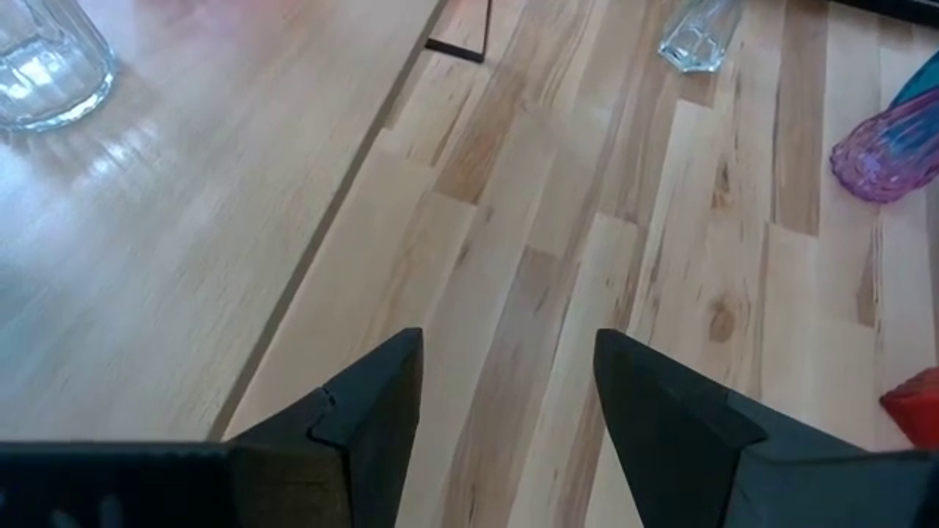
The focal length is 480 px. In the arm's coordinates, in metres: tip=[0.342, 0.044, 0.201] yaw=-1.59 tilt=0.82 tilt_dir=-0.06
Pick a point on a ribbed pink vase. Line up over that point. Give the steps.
Ribbed pink vase: at (885, 159)
Going straight down, the gripper lands at: (473, 450)
Gap right in the image ≈ 0.328 m
Gap up in the image ≈ 0.217 m
Image right, in the arm's axes = (cos(yaw), sin(yaw)) = (cos(-1.59), sin(-1.59)) = (-0.019, -1.000)
Image up, in the arm's axes = (-sin(yaw), cos(yaw)) = (1.000, -0.019)
Move = gap right * image right + gap up * image up = 0.328 * (-0.019, -1.000) + 0.217 * (1.000, -0.019) = (0.211, -0.332) m
Target = tip + move = (0.342, 0.044) + (0.211, -0.332) = (0.553, -0.288) m
Length of the move = sqrt(0.211^2 + (-0.332)^2) = 0.393 m
Already lined up (within 0.02 m)? 0.393 >= 0.02, so no
